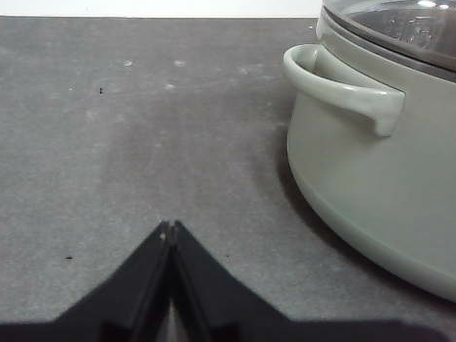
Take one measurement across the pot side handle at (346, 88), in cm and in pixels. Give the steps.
Physical size ≈ 6.7 cm
Opposite edges: (284, 53), (397, 117)
Size in pixels = sqrt((397 - 284)^2 + (117 - 53)^2) = 130 px
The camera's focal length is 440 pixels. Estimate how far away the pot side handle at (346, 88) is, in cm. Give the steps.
Depth = focal length * physical size / size in pixels = 440 * 6.7 / 130 = 22.7 cm
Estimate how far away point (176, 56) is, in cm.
58.0
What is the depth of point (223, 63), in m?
0.563
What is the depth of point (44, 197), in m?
0.330
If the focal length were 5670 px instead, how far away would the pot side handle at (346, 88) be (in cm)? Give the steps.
Depth = focal length * physical size / size in pixels = 5670 * 6.7 / 130 = 292.2 cm
